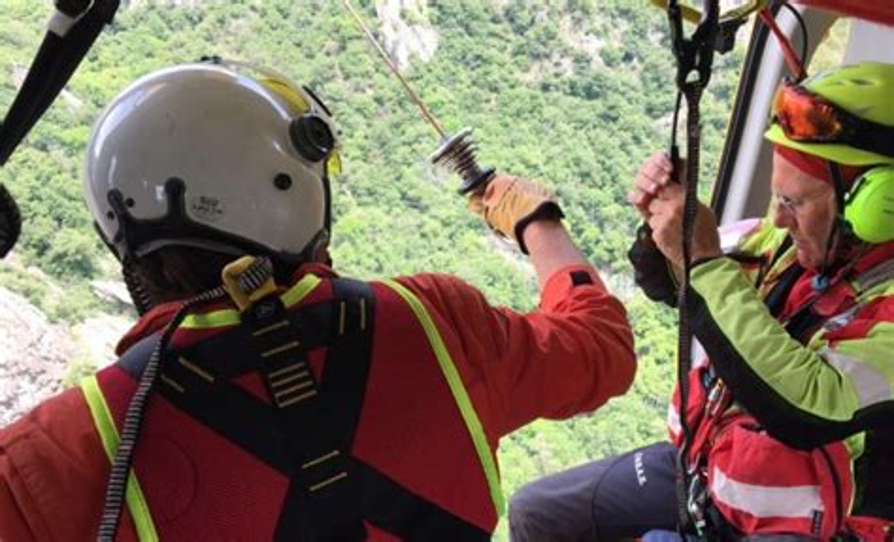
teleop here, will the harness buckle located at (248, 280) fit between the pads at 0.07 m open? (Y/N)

Y

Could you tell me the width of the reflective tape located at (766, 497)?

4.3 cm

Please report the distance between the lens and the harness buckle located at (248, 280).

151.2 cm

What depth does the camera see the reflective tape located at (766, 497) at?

205.0 cm

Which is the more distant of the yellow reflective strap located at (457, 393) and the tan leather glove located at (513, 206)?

The tan leather glove

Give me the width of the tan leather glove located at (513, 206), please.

9.8 cm

